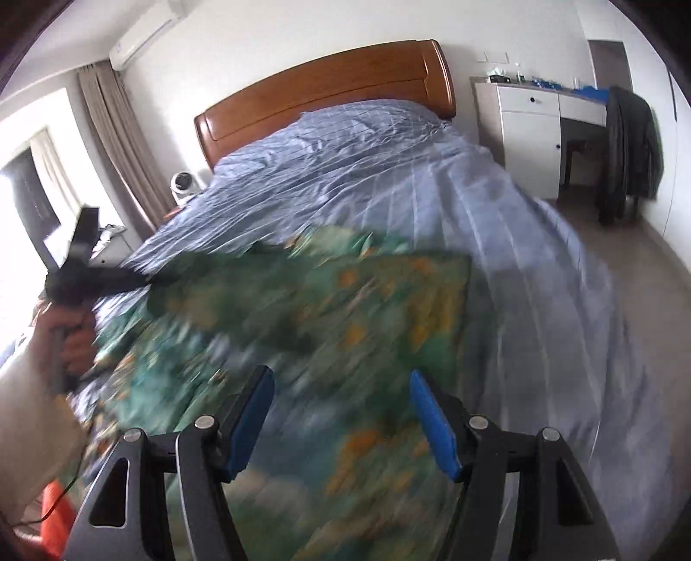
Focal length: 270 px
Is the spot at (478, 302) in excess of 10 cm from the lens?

Yes

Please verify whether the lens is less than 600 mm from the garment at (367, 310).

Yes

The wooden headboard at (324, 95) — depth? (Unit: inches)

53.4 in

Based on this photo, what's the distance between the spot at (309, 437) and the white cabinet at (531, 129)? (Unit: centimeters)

179.2 cm

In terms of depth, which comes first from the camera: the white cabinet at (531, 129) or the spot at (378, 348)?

The spot at (378, 348)

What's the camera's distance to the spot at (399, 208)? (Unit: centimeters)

51.3 cm

